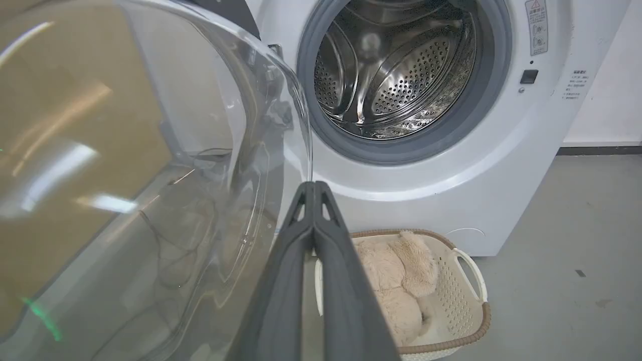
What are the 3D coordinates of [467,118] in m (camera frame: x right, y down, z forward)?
(0.262, -0.098, 0.429)

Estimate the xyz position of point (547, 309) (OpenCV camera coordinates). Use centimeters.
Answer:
(53.0, 31.5, 53.7)

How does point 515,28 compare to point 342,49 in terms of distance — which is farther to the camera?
point 342,49

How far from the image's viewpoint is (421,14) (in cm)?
63.8

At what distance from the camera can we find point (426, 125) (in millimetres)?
501

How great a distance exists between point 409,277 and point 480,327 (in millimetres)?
138

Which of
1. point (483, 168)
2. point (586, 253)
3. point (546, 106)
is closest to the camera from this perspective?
point (546, 106)

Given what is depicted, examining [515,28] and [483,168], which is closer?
[515,28]

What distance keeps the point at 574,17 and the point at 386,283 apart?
51.4 cm

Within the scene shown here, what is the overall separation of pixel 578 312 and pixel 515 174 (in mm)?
384

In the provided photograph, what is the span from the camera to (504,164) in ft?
1.502

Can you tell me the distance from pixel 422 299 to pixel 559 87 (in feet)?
1.524

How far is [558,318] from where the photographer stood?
517mm

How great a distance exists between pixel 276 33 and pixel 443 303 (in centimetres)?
61.1

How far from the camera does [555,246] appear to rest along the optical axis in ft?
2.182

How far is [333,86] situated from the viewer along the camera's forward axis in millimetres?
768

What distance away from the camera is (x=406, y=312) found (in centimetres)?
45.9

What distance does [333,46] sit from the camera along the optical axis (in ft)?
2.302

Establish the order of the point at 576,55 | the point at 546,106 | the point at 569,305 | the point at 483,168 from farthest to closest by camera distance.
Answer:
1. the point at 569,305
2. the point at 483,168
3. the point at 546,106
4. the point at 576,55

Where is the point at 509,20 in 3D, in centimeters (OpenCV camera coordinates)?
(27.4, -22.0, 33.6)

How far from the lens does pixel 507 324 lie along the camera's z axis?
0.522 metres

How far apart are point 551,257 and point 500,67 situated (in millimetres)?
594
